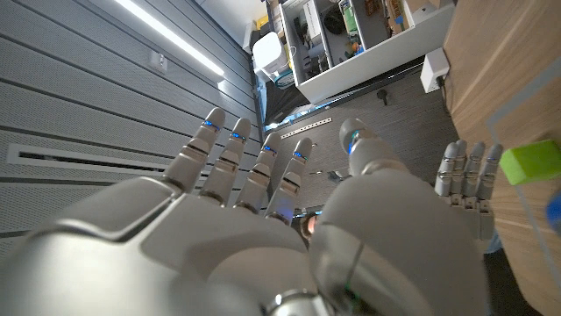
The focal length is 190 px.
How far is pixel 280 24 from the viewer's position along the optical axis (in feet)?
7.018

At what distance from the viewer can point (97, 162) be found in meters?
1.053

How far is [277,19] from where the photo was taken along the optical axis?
2167mm

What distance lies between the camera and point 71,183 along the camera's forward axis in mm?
943

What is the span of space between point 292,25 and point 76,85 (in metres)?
1.982

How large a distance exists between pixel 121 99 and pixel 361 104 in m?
2.046

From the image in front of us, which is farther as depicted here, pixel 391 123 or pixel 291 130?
pixel 291 130

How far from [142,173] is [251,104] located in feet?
5.434

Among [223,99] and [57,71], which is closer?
[57,71]

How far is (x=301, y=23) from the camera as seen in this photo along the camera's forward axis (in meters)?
2.195

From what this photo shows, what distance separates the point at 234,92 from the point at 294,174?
7.765ft

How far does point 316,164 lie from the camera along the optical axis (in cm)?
215.1

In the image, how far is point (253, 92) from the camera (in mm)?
2722

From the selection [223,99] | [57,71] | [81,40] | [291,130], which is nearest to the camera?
[57,71]

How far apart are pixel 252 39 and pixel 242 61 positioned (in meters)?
0.368

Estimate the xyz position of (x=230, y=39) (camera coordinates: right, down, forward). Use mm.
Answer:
(-598, -1482, 2545)

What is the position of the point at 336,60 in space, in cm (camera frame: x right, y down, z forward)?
(63.1, -100.6, 206.6)

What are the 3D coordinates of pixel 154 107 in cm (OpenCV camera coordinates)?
(-88.3, -36.9, 140.9)

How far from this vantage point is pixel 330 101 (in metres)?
2.179

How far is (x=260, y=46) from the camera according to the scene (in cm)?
200.5

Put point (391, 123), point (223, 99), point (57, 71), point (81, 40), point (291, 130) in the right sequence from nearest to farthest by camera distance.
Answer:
point (57, 71) < point (81, 40) < point (391, 123) < point (223, 99) < point (291, 130)

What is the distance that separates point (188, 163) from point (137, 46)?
1.805 metres

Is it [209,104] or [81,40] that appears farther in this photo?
[209,104]
